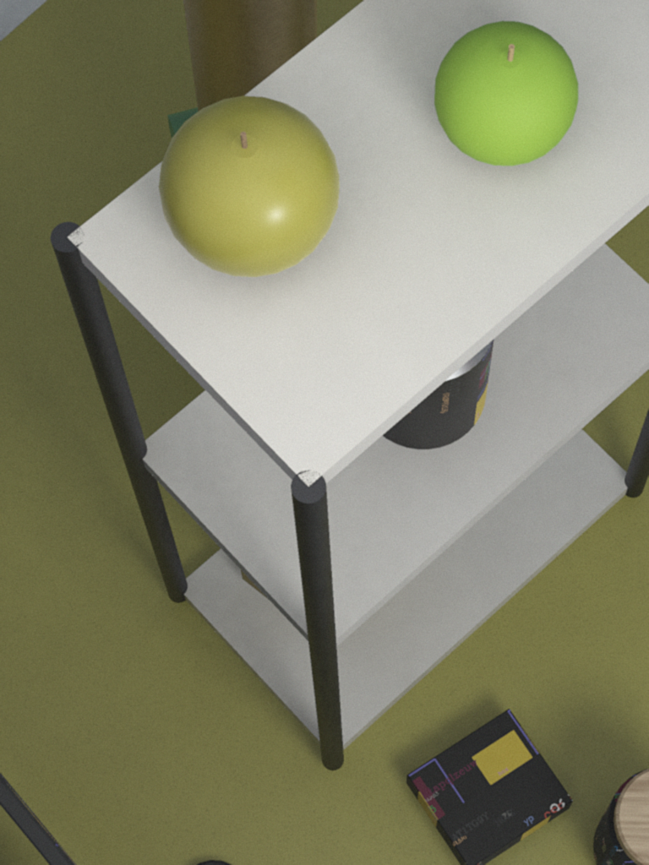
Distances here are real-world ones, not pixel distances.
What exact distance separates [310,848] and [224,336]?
586 mm

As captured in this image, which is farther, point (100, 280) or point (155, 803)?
point (155, 803)

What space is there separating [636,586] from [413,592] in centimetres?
16.0

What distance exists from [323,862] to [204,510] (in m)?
0.337

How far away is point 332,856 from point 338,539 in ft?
1.056

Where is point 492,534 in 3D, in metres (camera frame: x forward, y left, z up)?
(1.456, -0.120, -0.073)

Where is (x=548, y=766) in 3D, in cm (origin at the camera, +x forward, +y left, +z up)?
(138.1, -15.2, -22.6)

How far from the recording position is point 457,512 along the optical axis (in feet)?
3.838

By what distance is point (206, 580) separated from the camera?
1448 millimetres

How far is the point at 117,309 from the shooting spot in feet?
5.059

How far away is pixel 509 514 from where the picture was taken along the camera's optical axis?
1461mm

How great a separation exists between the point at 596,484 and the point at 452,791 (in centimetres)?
24.9

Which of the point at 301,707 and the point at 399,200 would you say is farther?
the point at 301,707

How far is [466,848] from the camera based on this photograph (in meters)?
1.363

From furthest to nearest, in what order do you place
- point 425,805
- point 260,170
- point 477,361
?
point 425,805 > point 477,361 > point 260,170

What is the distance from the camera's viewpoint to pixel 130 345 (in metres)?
1.531

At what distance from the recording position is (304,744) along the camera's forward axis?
4.660 feet

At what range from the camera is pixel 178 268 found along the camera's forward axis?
36.29 inches

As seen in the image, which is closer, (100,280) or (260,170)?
(260,170)

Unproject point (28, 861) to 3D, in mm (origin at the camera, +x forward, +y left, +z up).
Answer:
(1396, 202, -293)

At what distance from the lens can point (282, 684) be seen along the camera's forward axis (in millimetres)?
1420

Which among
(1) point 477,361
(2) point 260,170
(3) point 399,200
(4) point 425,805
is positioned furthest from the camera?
(4) point 425,805

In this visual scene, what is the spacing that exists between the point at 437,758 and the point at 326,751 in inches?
3.17
